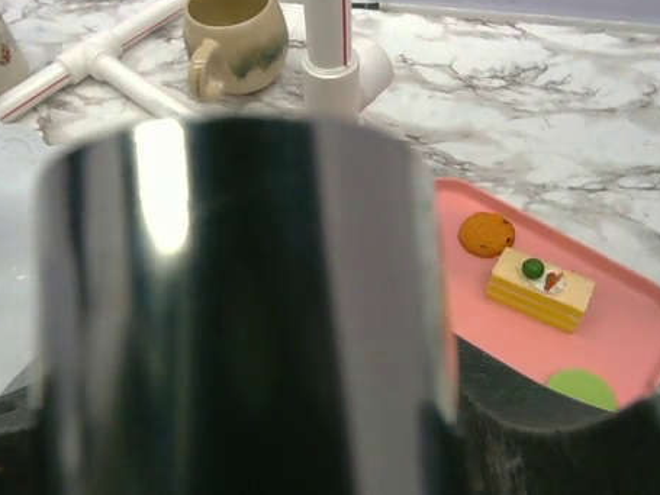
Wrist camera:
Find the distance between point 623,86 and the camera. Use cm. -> It's 54.9 centimeters away.
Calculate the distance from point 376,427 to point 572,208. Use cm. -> Around 42.4 centimeters.
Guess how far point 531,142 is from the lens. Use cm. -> The camera is 51.4 centimeters from point 531,142.
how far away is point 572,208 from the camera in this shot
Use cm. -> Estimated at 46.8 centimeters.
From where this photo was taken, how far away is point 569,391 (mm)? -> Roughly 374 millimeters from the viewpoint.
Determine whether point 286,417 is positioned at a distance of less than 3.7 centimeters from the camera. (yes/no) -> no
